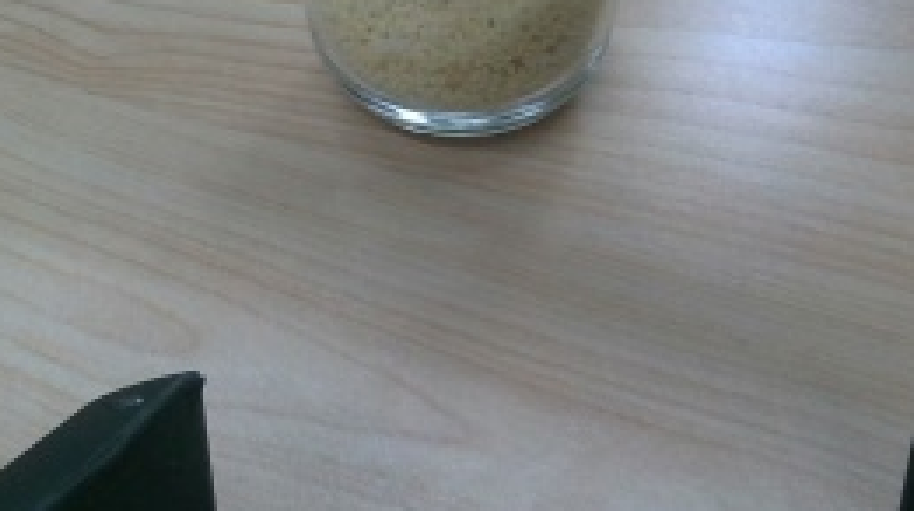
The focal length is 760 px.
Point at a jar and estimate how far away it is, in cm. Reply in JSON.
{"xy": [464, 19], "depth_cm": 12.6}
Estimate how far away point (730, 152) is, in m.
0.152
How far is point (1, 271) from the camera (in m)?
0.134
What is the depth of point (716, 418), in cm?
12.1
